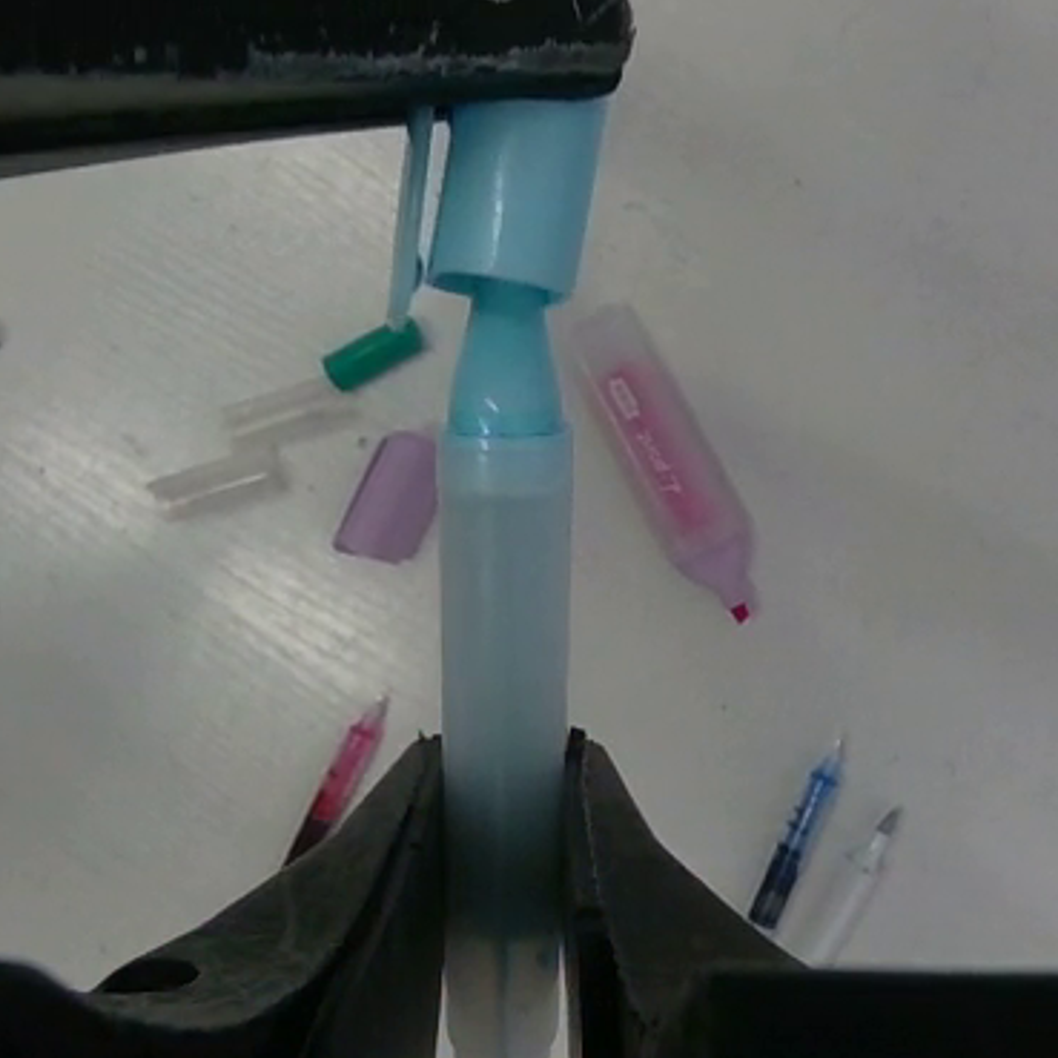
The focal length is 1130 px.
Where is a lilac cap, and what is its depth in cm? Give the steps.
Position in the image: (388, 520)
Opposite edges: (369, 558), (427, 436)
Span in pixels = √((427 - 369)² + (558 - 436)²) = 135 px
Real span ≈ 4.2 cm
Depth = focal length × real span / span in pixels = 1130 × 4.2 / 135 = 35.2 cm
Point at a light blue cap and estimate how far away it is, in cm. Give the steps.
Position in the image: (520, 156)
Opposite edges: (504, 279), (530, 100)
Span in pixels = √((530 - 504)² + (279 - 100)²) = 181 px
Real span ≈ 1.6 cm
Depth = focal length × real span / span in pixels = 1130 × 1.6 / 181 = 10.0 cm
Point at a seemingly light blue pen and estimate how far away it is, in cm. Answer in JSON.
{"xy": [815, 807], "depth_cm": 35.7}
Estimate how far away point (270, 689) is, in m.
0.38
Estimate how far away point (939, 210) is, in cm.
33.0
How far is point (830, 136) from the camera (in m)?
0.33
